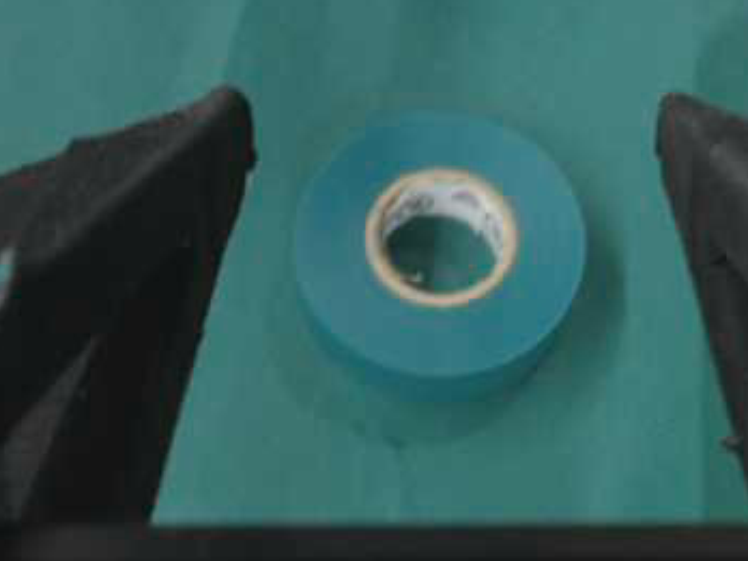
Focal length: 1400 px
### What would you say the width of the blue roll is?
2.8 inches.

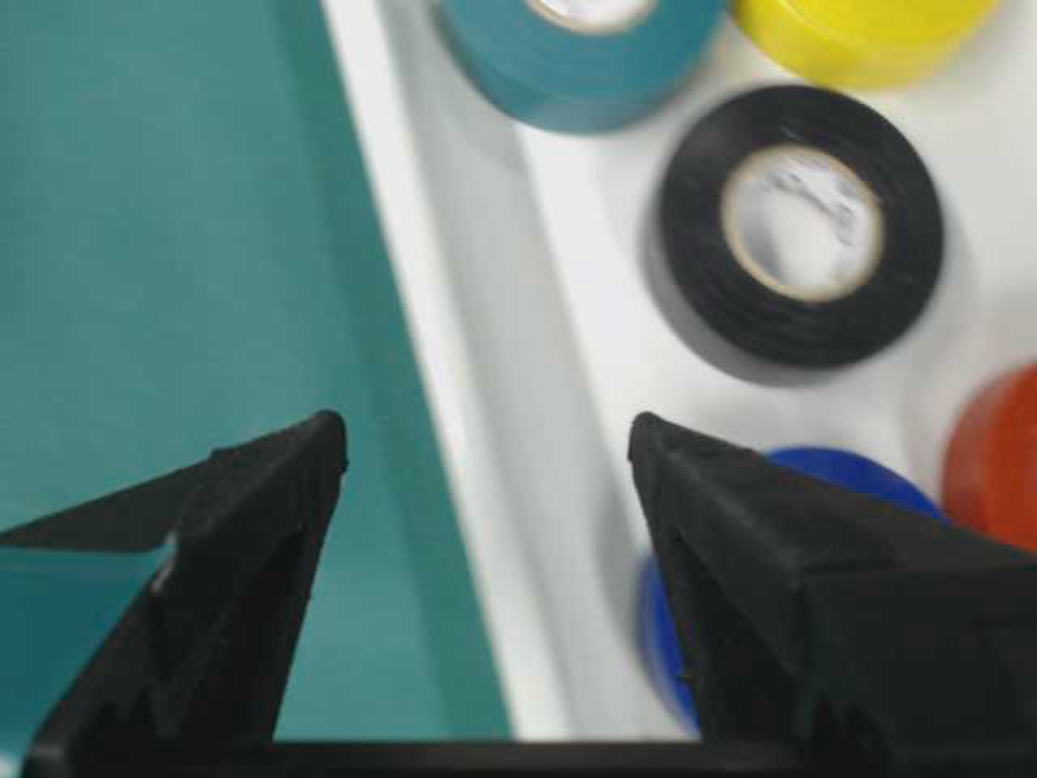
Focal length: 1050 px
### What would you say the width of the black tape located at (786,331) is?
2.6 inches.

